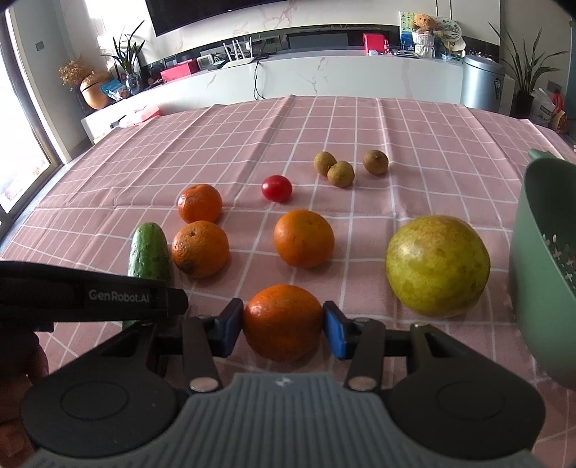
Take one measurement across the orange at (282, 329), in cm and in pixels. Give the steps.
True size ≈ 3.9 cm
Endpoints: (282, 284), (282, 361)
Size in the image = 361 - 284 = 77 px
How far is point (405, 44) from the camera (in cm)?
125.4
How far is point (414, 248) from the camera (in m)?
0.141
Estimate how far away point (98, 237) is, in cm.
28.6
